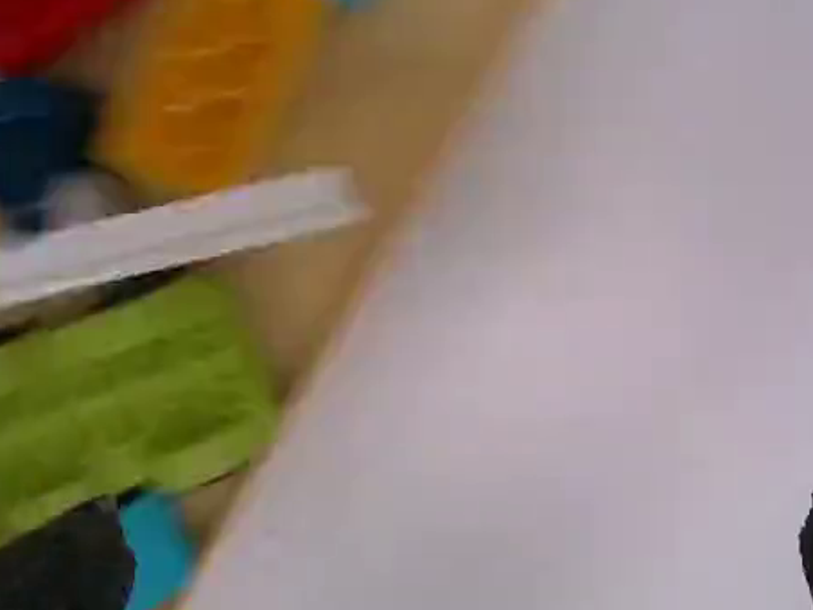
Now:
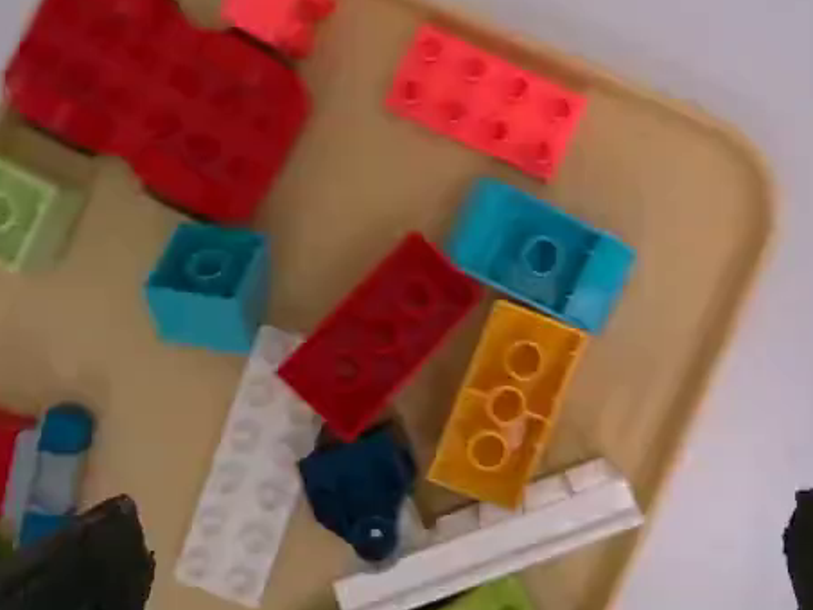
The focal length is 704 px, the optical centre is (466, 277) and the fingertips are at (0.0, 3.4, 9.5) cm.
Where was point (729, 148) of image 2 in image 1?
out of view
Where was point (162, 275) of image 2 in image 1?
out of view
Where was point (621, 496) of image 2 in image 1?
[330, 187]
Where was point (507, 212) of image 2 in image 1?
out of view
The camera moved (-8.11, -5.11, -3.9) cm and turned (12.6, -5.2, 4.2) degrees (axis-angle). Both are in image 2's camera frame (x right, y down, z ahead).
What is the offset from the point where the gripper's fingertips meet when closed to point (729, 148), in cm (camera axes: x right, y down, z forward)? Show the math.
Same point in image 1: out of view, so can't triangulate
Depth by eye ≈ 25.1 cm
Right of the camera ≈ 9.5 cm
Down from the camera ≈ -4.7 cm
From the fingertips = (right, down, depth) - fingertips = (9.5, -4.7, 25.1) - (0.0, 3.4, 9.5) = (9.5, -8.1, 15.6) cm
Between the fingers? no
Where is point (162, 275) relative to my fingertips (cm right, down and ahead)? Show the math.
Same point in image 1: out of view, so can't triangulate
Depth by eye ≈ 23.0 cm
Right of the camera = (x - centre x) × depth / focal length = (162 - 466) × 23.0 / 704 = -9.9 cm
Down from the camera = (y - centre y) × depth / focal length = (275 - 277) × 23.0 / 704 = -0.1 cm
From the fingertips = (right, down, depth) - fingertips = (-9.9, -0.1, 23.0) - (0.0, 3.4, 9.5) = (-9.9, -3.5, 13.5) cm
Between the fingers? no
